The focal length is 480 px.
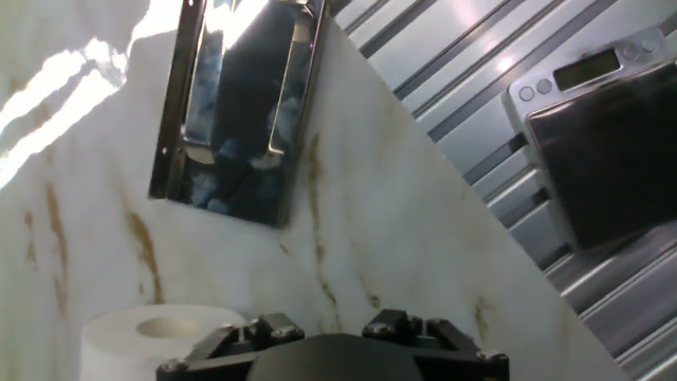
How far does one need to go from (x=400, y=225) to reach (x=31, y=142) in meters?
0.300

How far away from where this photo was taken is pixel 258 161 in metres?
0.354

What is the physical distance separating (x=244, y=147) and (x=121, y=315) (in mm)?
145

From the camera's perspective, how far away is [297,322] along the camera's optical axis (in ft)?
1.188

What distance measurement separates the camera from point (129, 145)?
37.3 cm

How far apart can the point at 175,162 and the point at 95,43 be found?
0.372 ft

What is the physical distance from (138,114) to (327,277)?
0.632 feet

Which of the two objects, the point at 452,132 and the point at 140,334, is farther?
the point at 452,132

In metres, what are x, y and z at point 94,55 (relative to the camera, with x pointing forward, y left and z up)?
(0.374, 0.192, 0.102)

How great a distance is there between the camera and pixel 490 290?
34.4cm

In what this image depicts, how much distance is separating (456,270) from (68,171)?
310 millimetres

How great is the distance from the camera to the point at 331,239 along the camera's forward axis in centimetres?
35.7

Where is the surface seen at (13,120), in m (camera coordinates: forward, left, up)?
(0.385, 0.264, 0.053)

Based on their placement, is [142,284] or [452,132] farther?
[142,284]

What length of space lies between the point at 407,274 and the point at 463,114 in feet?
0.403

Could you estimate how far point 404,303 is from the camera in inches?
13.84

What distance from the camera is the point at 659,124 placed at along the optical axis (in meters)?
0.316

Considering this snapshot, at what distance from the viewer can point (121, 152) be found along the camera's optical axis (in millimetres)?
374

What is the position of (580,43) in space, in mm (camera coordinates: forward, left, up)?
(333, -165, 98)

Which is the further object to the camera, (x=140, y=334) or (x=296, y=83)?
(x=296, y=83)

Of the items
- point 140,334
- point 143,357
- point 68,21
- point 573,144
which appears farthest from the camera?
point 68,21

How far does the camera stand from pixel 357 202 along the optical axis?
35.4cm

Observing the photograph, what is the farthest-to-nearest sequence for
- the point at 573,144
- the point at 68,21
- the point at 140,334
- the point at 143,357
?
the point at 68,21 → the point at 573,144 → the point at 140,334 → the point at 143,357
